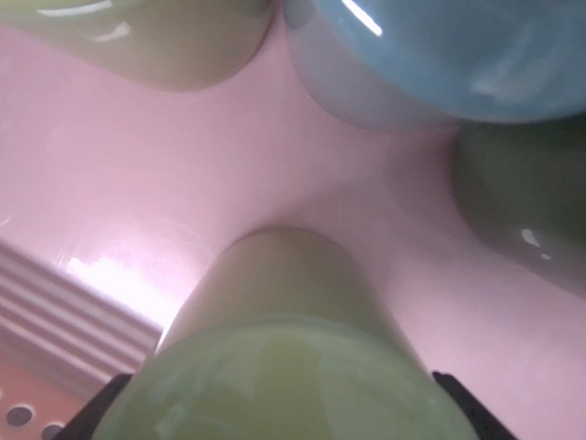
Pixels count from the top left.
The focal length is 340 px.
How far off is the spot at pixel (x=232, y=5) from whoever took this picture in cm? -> 7.7 cm.
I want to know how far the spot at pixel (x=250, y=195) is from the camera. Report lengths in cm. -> 14.1 cm.
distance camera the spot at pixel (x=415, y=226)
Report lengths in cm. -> 14.5 cm.
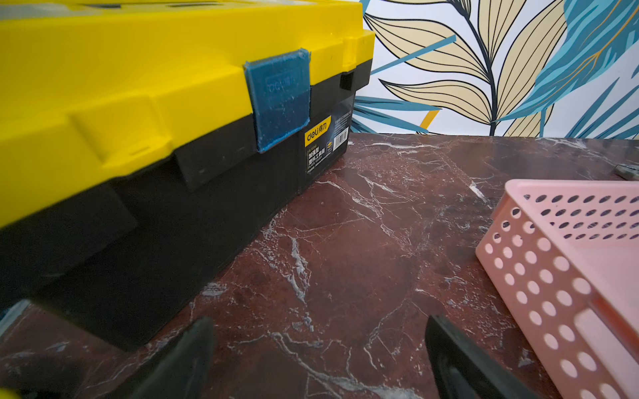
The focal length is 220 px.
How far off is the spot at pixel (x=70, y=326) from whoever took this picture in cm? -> 17.2 cm.
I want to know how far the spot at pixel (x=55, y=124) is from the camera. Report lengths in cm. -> 7.8 cm.
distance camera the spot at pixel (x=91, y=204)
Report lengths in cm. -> 9.4 cm.
